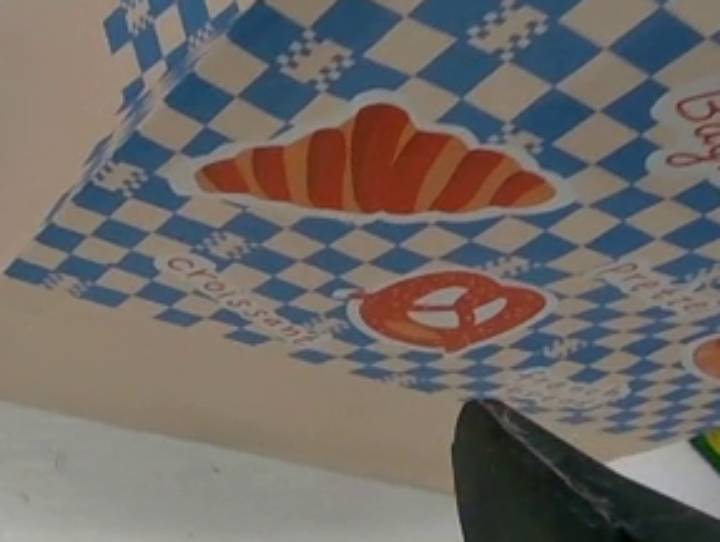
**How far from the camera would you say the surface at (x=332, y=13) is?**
Estimated at 16.8 cm.

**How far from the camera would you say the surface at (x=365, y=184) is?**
Estimated at 21.4 cm.

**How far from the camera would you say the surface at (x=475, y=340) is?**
Estimated at 29.3 cm.

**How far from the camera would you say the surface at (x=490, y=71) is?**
Estimated at 18.3 cm.

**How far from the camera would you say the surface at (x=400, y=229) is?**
Estimated at 23.1 cm.

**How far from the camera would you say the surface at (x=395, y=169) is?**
Estimated at 21.0 cm.

